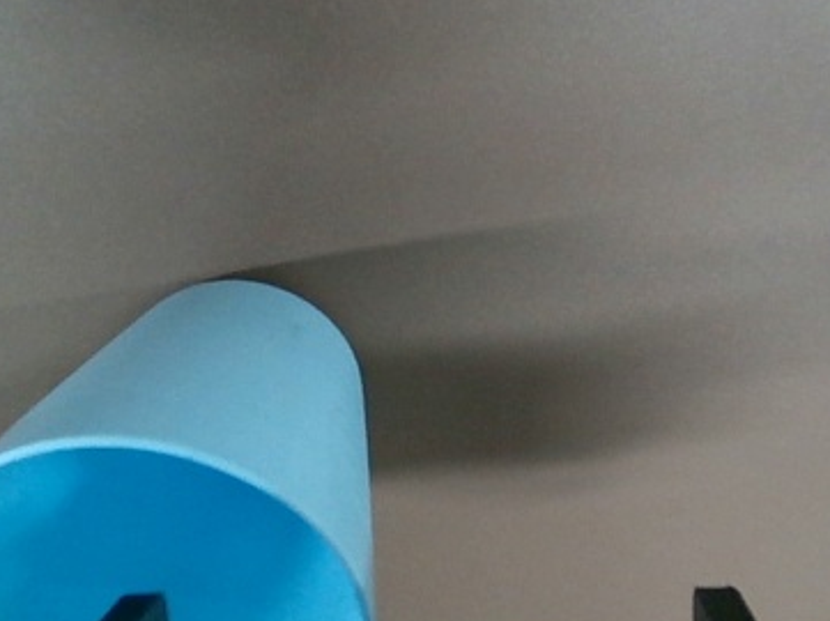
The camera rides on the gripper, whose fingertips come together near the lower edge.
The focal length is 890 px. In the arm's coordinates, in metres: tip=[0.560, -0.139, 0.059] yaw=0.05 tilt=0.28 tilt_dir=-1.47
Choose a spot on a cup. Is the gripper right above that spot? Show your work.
Cup: at (106, 516)
Spot straight below the gripper: (442, 414)
Gap right in the image ~ -0.075 m
Gap up in the image ~ -0.007 m
Image right, in the arm's axes = (cos(yaw), sin(yaw)) = (cos(0.05), sin(0.05)) = (0.999, 0.050)
Image up, in the arm's axes = (-sin(yaw), cos(yaw)) = (-0.050, 0.999)
Move = gap right * image right + gap up * image up = -0.075 * (0.999, 0.050) + (-0.007) * (-0.050, 0.999) = (-0.075, -0.011) m
Target = tip + move = (0.560, -0.139) + (-0.075, -0.011) = (0.485, -0.150) m
Distance to move = sqrt((-0.075)**2 + (-0.011)**2) = 0.076 m
Lined up (within 0.02 m)? 0.076 >= 0.02, so no
